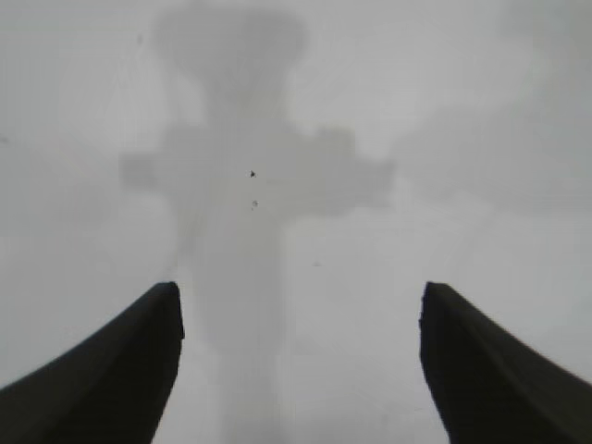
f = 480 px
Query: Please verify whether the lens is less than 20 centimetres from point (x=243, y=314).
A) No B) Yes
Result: A) No
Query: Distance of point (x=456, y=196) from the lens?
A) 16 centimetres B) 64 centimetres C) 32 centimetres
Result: C) 32 centimetres
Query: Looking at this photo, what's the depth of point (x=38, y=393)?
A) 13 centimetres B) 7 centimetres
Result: B) 7 centimetres
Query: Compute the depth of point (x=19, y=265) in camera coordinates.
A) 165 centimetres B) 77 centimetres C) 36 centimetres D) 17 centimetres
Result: C) 36 centimetres
